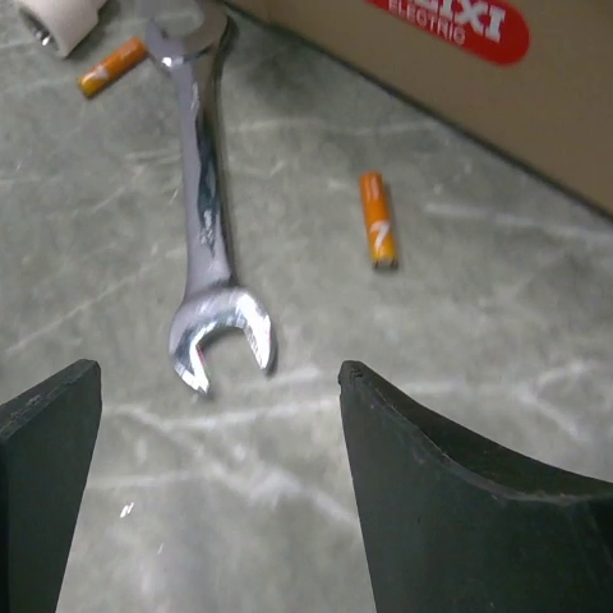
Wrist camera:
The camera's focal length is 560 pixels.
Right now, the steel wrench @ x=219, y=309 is 8.2 centimetres from the gripper tips.
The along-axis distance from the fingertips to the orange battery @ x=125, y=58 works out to 21.8 centimetres.
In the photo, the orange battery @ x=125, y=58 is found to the left of the gripper.
